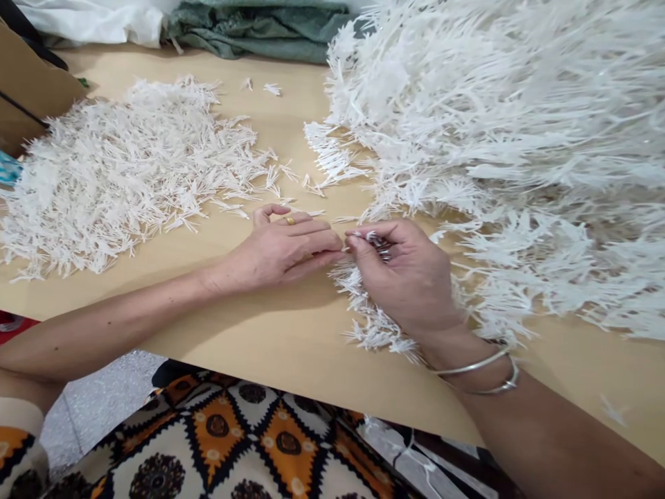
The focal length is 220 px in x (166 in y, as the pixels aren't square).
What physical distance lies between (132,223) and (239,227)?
0.140m

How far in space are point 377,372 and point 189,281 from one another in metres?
0.238

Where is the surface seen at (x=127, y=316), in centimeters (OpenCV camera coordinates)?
(-17.8, 8.4, 14.5)

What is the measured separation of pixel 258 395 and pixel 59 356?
237 mm

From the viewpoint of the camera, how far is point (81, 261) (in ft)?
0.567

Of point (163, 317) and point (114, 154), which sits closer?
point (163, 317)

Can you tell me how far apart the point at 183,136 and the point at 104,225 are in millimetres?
191

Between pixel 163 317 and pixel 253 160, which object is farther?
pixel 253 160

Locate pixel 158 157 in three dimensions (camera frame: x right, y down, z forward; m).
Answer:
(-0.209, -0.159, 0.217)

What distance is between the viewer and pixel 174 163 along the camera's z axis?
0.746 feet

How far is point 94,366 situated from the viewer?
134mm

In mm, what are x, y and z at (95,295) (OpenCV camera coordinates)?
(-272, 76, 176)

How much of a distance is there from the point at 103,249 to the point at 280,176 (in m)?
0.263

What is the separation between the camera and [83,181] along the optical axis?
181 mm

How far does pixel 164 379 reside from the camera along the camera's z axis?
0.302 meters

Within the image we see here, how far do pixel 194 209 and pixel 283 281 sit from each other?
0.544 feet

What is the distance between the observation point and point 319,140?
1.012 feet

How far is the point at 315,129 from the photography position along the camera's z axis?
30.9 cm

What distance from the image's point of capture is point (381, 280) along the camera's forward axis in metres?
0.224

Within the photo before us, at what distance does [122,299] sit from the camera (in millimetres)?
152

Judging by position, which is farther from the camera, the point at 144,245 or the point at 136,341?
the point at 144,245
